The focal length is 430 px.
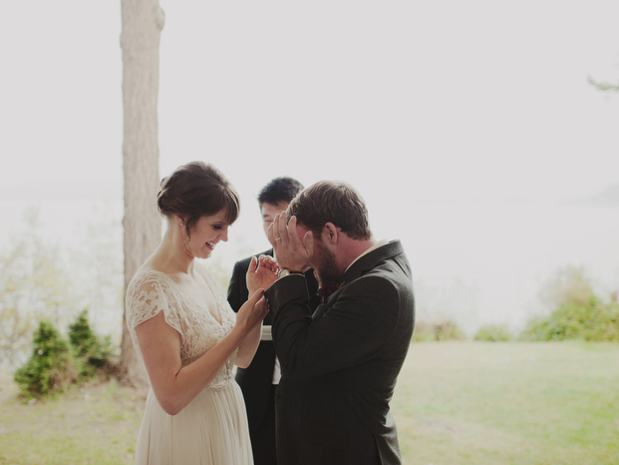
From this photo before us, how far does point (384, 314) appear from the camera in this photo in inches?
50.3

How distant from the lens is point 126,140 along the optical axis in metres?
4.32

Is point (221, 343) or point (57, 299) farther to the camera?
point (57, 299)

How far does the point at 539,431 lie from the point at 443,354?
4.35 feet

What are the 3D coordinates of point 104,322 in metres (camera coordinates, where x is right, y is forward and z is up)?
(-2.29, 4.73, -1.01)

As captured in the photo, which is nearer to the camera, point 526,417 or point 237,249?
point 526,417

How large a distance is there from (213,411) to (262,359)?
0.56 m

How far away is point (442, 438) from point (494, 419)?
0.59 m

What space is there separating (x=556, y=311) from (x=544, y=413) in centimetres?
143

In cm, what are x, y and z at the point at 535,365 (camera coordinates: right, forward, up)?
(249, 471, -147)

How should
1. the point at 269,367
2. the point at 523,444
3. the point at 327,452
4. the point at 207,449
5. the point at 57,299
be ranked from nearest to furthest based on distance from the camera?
1. the point at 327,452
2. the point at 207,449
3. the point at 269,367
4. the point at 523,444
5. the point at 57,299

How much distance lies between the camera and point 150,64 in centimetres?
433

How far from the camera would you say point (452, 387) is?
4.61 meters

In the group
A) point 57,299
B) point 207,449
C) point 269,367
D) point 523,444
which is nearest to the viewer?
point 207,449

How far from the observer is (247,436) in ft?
5.97

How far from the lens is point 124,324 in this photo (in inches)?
179

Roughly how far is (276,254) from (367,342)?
425 mm

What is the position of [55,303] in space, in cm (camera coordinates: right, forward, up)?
(-271, 453, -76)

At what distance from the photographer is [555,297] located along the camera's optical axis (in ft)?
16.6

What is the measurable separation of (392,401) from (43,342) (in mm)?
3553

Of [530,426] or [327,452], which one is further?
[530,426]

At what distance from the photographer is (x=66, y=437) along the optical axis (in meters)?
3.76

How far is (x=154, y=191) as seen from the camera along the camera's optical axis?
14.6 feet
